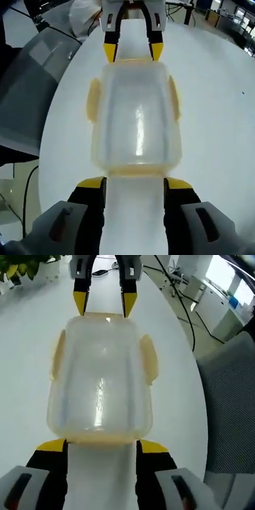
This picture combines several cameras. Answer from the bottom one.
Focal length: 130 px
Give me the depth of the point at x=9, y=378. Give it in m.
I'd say 0.163 m.
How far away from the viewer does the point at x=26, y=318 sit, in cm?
It's about 23.2 cm away.
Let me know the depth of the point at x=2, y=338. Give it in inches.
Estimated at 7.5 in.
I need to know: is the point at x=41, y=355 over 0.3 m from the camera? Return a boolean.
False
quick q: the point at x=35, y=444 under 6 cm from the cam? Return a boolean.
False
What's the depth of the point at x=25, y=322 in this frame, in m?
The camera is 0.227 m from the point at x=25, y=322.
